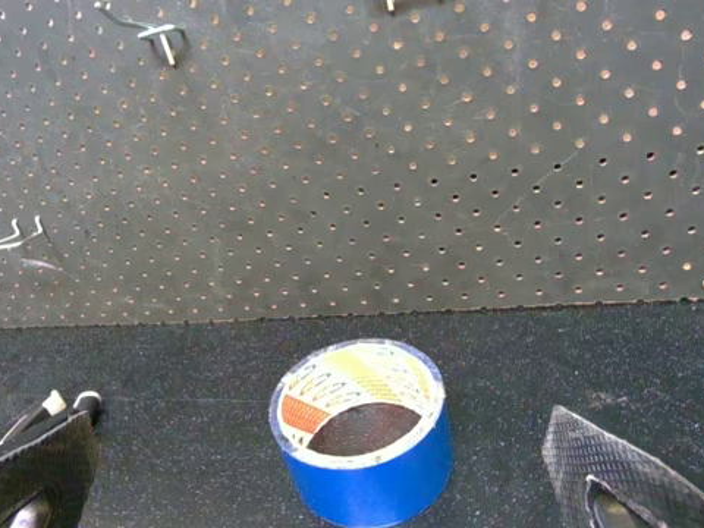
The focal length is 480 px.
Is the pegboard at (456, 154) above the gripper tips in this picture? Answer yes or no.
yes
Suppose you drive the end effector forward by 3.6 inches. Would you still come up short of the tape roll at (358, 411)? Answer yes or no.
yes
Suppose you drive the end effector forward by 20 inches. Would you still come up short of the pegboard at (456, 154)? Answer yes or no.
no
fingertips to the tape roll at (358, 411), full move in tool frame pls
right: 2.0 centimeters; down: 14.9 centimeters; forward: 15.1 centimeters
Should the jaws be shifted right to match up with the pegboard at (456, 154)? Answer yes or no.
yes
